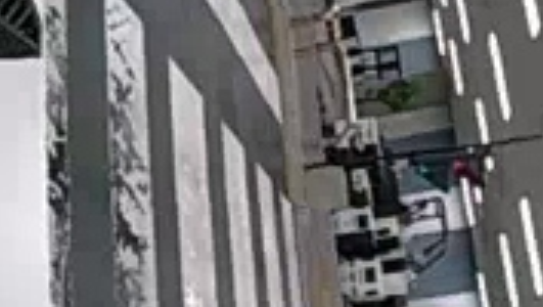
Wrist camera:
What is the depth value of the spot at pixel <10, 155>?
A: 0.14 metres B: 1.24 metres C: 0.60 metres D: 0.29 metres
C
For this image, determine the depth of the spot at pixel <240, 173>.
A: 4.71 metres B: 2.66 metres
A
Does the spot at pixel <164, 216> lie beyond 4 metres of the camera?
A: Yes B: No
B
